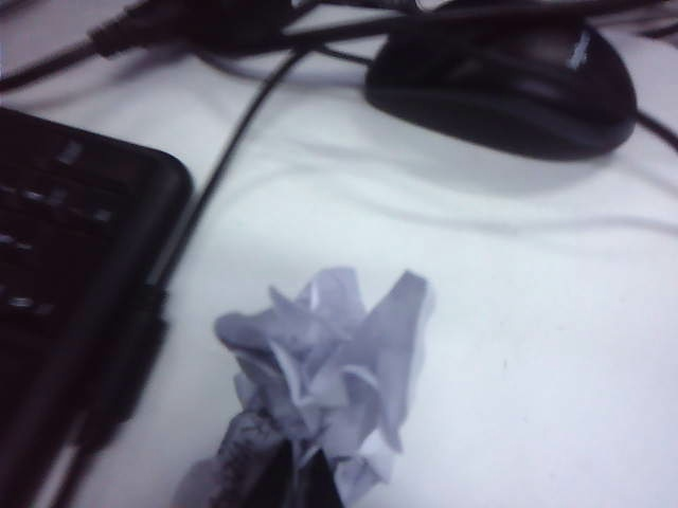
In three-dimensional space, how far apart are point (x=560, y=155) and the ball at (x=327, y=360) (inches)? Return JSON.
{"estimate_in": 5}
What's the 3D distance point (x=29, y=333) to the black mouse at (x=509, y=75) (inches)? Return JSON.
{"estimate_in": 7}
Which is closer: the ball at (x=327, y=360), point (x=560, y=155)? Return JSON.
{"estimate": "ball at (x=327, y=360)"}
dist point (x=572, y=466) to point (x=541, y=183) (inches)? Return JSON.
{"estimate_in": 4}
